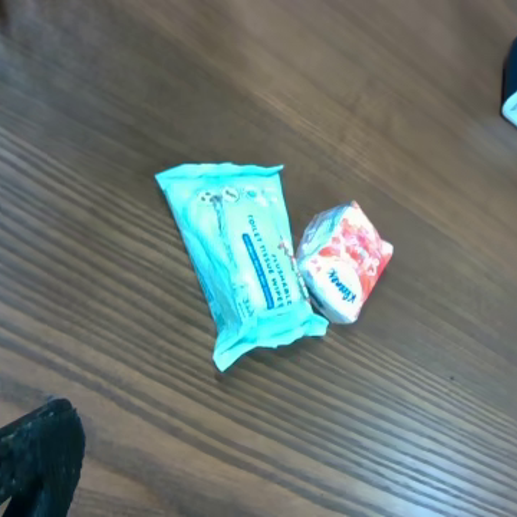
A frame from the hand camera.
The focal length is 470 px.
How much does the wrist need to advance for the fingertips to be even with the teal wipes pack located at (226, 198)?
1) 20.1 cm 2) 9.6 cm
1
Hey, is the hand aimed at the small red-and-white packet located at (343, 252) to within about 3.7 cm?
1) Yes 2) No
2
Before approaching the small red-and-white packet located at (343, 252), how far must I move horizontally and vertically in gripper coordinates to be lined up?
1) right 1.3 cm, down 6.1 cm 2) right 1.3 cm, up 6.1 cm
1
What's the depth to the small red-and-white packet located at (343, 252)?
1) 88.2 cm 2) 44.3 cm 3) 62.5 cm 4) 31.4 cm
4
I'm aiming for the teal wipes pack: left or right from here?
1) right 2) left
2
